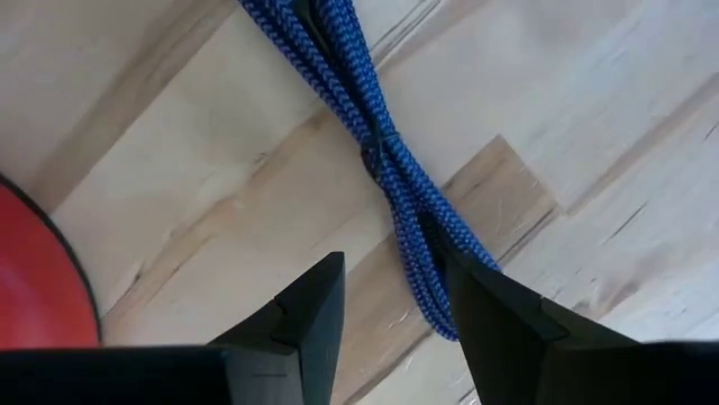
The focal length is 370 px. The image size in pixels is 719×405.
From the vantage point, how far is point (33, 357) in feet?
0.114

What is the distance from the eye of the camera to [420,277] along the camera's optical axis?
5.05 inches

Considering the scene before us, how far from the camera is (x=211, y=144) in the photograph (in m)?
0.123

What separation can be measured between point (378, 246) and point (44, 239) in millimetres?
114

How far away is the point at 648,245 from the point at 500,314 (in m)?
0.111

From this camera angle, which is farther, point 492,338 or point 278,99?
point 278,99

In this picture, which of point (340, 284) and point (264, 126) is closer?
point (340, 284)

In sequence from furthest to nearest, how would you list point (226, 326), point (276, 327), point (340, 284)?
point (226, 326) > point (340, 284) > point (276, 327)

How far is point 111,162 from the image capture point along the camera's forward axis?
0.122 metres

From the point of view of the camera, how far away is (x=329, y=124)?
4.87 inches

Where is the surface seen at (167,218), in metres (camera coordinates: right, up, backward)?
(-0.070, -0.006, -0.127)

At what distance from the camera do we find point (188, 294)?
0.134 m

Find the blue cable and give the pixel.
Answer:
(382, 158)

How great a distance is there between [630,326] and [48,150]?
229 millimetres

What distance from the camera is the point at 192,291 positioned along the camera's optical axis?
134mm

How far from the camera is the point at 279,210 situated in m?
0.129

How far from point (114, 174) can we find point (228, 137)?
41 mm

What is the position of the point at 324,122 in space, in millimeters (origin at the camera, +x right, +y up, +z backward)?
(-15, 27, -123)
